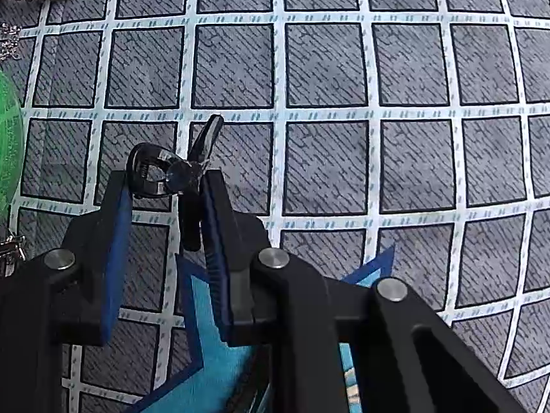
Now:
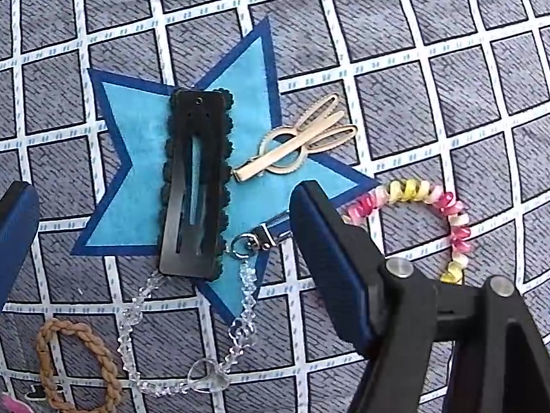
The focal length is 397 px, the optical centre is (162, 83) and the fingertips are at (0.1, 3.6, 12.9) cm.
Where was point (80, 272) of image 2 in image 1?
out of view
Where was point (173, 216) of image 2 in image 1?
out of view
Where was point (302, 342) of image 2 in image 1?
out of view
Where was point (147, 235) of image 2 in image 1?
out of view
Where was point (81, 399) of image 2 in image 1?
out of view
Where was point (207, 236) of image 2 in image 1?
out of view
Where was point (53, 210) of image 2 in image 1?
[103, 379]
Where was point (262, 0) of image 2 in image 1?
[395, 225]
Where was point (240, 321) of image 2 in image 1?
out of view
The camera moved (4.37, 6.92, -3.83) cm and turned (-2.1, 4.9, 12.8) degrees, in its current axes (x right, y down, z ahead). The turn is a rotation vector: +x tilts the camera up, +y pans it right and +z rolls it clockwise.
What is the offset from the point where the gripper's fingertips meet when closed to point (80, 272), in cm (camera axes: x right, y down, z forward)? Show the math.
In image 1: out of view, so can't triangulate
Depth by eye ~ 17.1 cm
Right of the camera ~ -3.9 cm
Down from the camera ~ 9.0 cm
Offset = (right, down, depth) - fingertips = (-3.9, 9.0, 17.1) - (0.1, 3.6, 12.9) = (-4.0, 5.4, 4.2) cm
Would the fingertips close on that exact spot? no
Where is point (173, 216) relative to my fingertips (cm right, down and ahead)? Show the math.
In image 1: out of view, so can't triangulate
Depth by eye ~ 16.1 cm
Right of the camera ~ 0.5 cm
Down from the camera ~ 5.6 cm
Offset = (right, down, depth) - fingertips = (0.5, 5.6, 16.1) - (0.1, 3.6, 12.9) = (0.4, 2.0, 3.2) cm
Would the fingertips close on that exact spot? no
